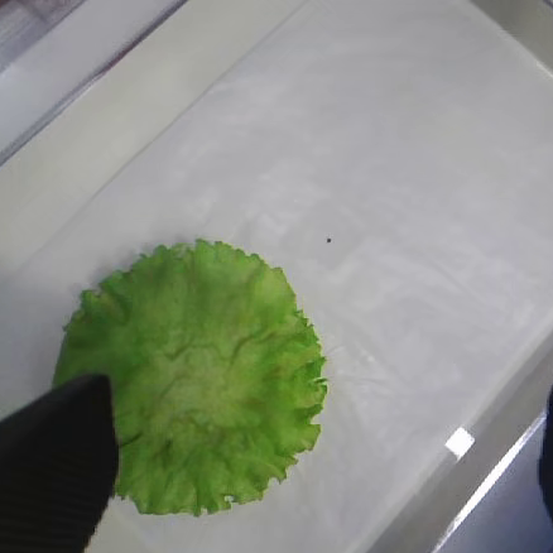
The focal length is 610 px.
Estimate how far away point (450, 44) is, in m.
0.325
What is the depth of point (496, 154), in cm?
31.5
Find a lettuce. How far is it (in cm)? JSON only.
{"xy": [203, 341], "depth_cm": 27.0}
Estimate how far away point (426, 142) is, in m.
0.314
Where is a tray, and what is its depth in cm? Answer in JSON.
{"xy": [499, 186], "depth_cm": 31.2}
